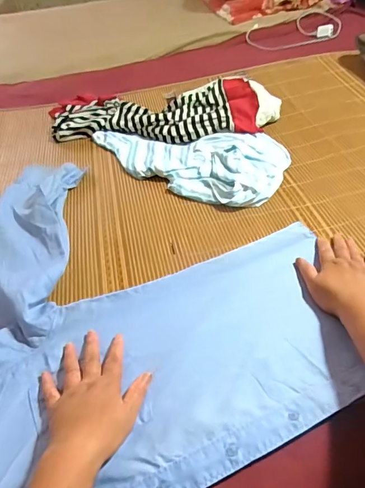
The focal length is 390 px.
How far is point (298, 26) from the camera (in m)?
1.350
